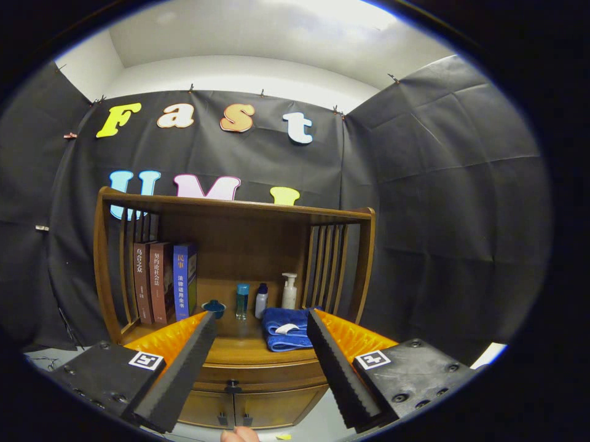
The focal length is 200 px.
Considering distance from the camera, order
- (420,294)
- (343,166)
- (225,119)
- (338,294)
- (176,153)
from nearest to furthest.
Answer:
(338,294) < (420,294) < (176,153) < (225,119) < (343,166)

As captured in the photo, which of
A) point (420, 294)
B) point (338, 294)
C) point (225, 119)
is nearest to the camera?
point (338, 294)

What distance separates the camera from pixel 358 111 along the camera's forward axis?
1.21 m

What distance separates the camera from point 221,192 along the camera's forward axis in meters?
0.93

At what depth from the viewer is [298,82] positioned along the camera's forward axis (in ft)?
4.25

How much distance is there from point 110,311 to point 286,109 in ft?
4.82

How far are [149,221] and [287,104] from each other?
1.25 metres

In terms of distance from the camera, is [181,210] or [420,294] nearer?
[181,210]

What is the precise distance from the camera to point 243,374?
0.29m

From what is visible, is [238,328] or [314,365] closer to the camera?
[314,365]

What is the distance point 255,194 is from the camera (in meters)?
0.99

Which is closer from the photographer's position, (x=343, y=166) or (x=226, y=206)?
(x=226, y=206)

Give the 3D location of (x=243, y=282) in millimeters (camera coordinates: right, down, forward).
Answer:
(-170, 237, 633)

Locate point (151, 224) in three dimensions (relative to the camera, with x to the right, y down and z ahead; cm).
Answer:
(-45.2, 0.8, 52.3)

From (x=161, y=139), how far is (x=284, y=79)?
1131 mm

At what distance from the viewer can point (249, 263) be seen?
64.6cm

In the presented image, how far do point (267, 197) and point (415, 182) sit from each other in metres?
0.73

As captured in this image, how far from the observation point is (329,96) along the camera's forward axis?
1.37m

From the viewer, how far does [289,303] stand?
23.07 inches

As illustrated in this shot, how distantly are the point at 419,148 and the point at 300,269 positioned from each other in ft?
2.74

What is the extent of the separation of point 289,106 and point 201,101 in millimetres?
595

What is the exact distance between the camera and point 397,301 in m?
0.76

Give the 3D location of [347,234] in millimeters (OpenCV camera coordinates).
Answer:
(134, 37, 500)
